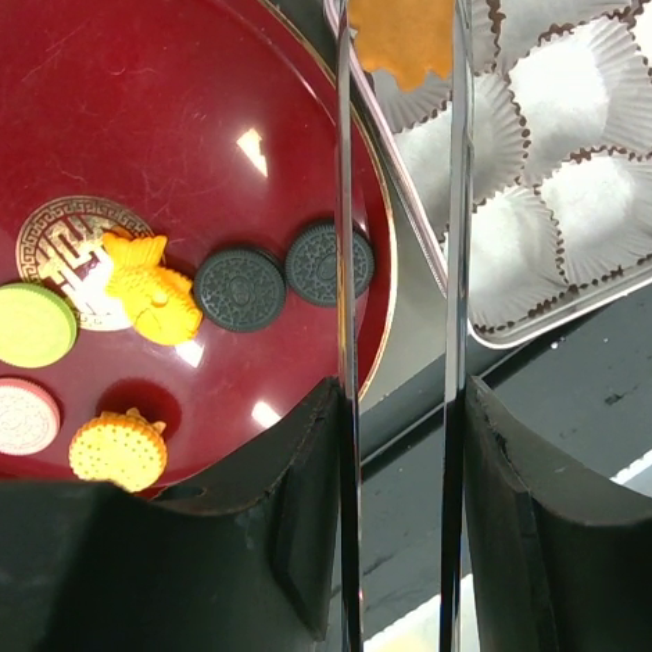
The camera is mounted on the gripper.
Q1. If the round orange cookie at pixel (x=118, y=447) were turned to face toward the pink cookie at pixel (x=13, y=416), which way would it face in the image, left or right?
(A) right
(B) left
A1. B

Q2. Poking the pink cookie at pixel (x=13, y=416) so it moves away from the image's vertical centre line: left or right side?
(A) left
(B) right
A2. B

